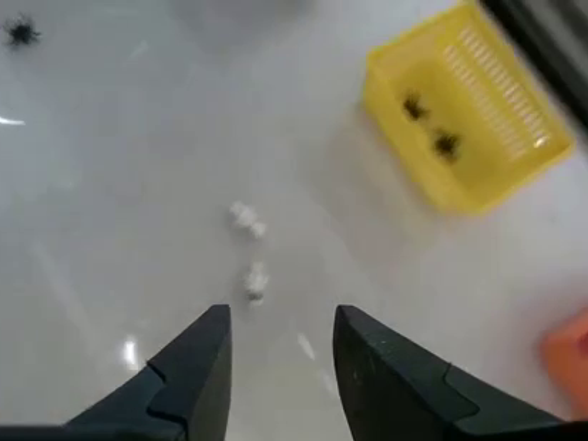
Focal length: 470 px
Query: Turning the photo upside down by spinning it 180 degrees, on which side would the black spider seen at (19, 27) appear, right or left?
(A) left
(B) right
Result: B
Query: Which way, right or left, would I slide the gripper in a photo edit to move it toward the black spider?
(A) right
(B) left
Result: B
